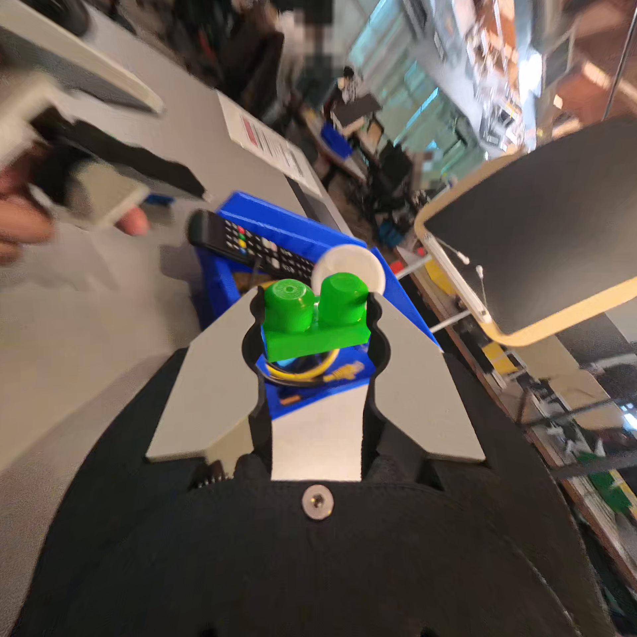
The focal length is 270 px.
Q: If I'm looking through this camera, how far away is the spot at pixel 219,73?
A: 200.6 centimeters
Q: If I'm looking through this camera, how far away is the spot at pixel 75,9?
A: 17.2 centimeters
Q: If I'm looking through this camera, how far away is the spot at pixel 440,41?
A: 484.4 centimeters
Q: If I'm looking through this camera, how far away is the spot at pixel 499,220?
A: 50.9 centimeters
